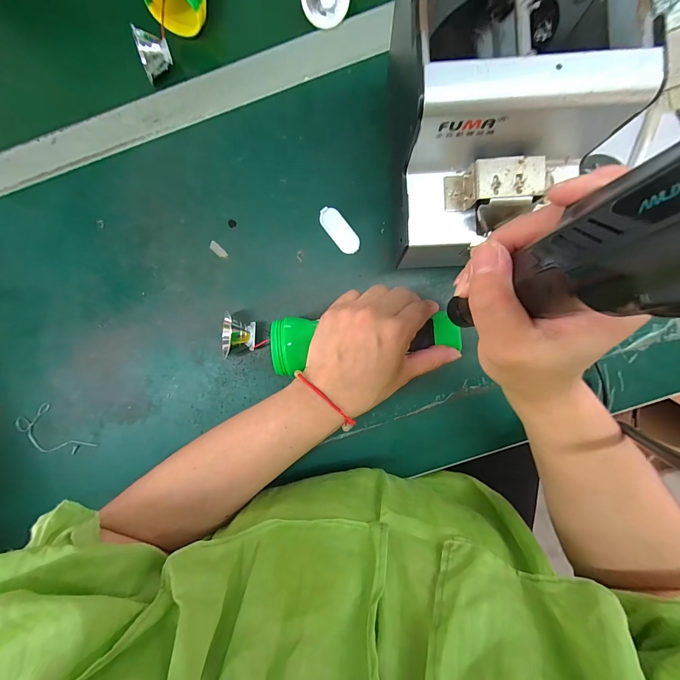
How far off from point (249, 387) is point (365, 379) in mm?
143

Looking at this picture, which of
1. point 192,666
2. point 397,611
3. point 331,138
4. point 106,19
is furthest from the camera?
point 106,19

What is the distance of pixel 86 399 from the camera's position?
0.343m

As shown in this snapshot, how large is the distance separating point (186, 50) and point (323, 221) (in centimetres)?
24.7

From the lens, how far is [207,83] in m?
0.343

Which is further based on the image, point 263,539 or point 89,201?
point 89,201

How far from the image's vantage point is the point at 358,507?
0.250 m

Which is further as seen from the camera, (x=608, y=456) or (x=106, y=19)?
(x=106, y=19)

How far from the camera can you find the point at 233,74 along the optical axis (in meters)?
0.343

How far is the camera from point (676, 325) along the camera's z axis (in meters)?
0.312

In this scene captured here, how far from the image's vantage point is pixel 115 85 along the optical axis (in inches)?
31.56

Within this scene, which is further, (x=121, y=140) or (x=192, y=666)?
(x=121, y=140)

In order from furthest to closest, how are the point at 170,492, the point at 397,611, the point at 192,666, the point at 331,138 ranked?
the point at 331,138 → the point at 170,492 → the point at 397,611 → the point at 192,666

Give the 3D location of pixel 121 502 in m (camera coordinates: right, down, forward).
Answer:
(-0.169, 0.125, 0.257)

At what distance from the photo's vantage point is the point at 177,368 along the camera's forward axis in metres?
0.336

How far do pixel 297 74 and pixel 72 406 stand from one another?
408 mm

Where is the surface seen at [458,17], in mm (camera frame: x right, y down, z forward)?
(78, -213, 220)

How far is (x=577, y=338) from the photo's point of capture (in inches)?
6.01

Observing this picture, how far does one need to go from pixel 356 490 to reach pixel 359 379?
0.307ft

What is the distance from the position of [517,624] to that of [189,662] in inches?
6.22

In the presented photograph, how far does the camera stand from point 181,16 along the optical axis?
0.328 m

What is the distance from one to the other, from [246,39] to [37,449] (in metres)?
0.493

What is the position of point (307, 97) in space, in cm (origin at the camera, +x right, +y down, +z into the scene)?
(-3.3, -24.1, 33.2)
